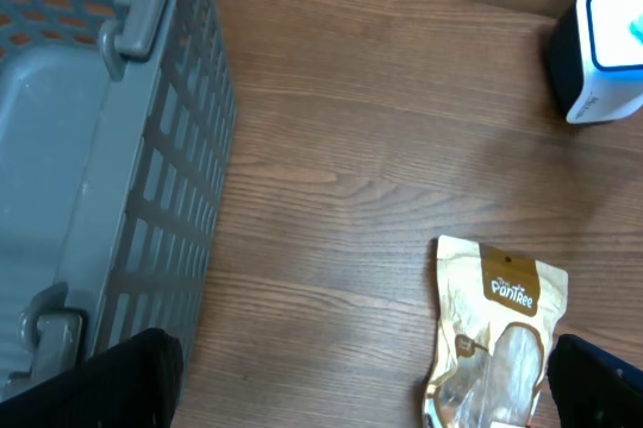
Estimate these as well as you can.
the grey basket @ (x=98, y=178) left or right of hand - left
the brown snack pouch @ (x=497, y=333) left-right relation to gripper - right
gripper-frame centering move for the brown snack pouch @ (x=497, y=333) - 12.7 centimetres right / 18.6 centimetres down
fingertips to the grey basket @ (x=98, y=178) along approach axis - 7.1 centimetres
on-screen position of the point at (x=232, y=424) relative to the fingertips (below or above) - below
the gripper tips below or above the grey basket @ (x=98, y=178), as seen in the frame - below
